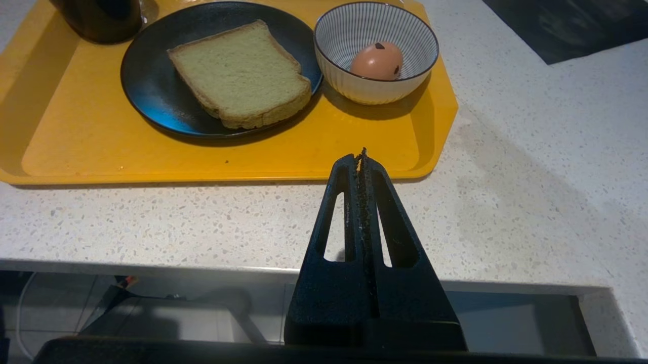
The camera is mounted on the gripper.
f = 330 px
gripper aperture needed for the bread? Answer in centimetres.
It's about 9.7 centimeters across.

